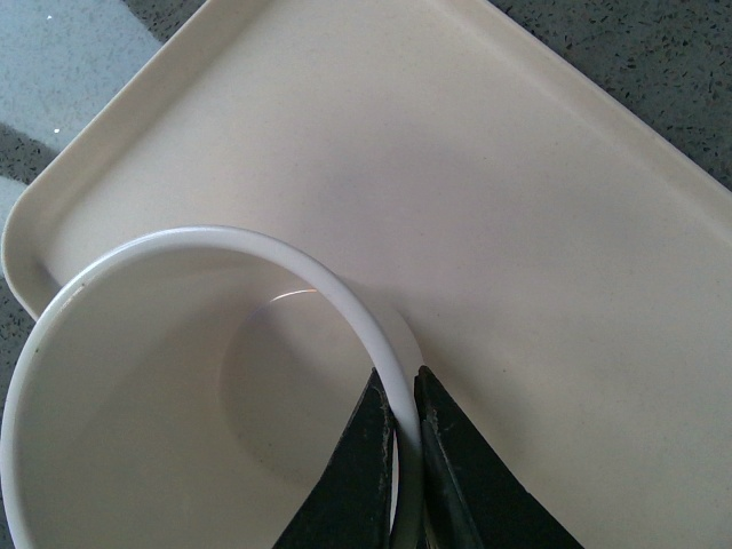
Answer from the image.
Along the viewing direction, how far away is the surface at <55, 496>?
=> 9.9 centimetres
What's the camera's distance to the surface at <525, 373>?
=> 17.0 centimetres
Range to the surface at <141, 331>?
=> 12.5 centimetres
How much is the distance from the surface at <413, 229> to the surface at <141, 331>?
=> 10.5 centimetres
Estimate how far the surface at <55, 496> lies from the surface at <525, 373> in the physical scene.
=> 14.7 centimetres
Estimate the distance between the camera and the surface at <220, 101>.
=> 19.7 centimetres
Estimate the camera's range to the surface at <413, 229>.
=> 18.2 centimetres
Could you estimate how far the surface at <22, 110> is from the camera?
=> 20.9 centimetres
